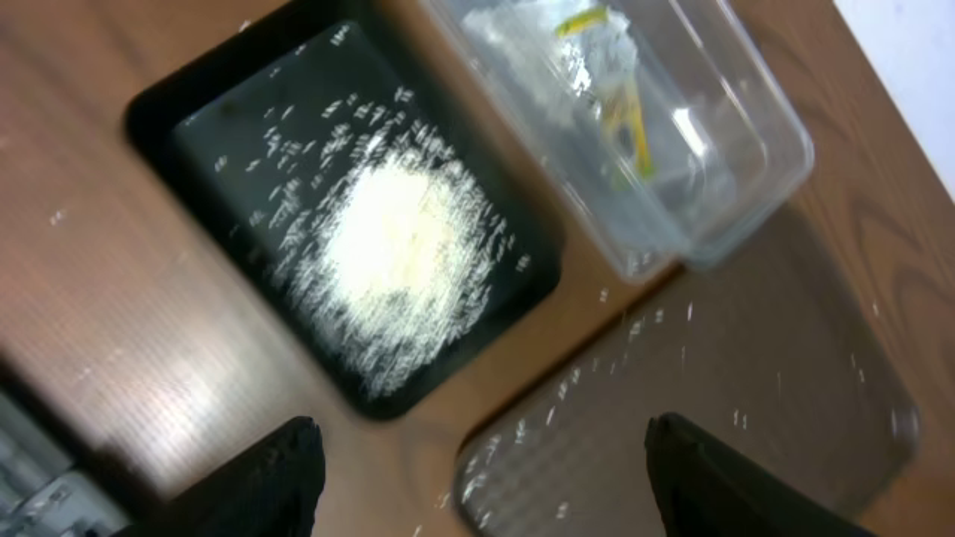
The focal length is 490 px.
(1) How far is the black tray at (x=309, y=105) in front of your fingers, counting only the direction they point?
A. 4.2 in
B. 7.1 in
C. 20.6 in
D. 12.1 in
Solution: D
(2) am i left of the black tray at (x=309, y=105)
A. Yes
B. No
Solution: B
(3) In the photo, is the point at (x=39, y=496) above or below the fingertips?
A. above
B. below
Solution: B
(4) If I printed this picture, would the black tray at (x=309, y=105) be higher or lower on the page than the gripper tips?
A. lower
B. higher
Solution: B
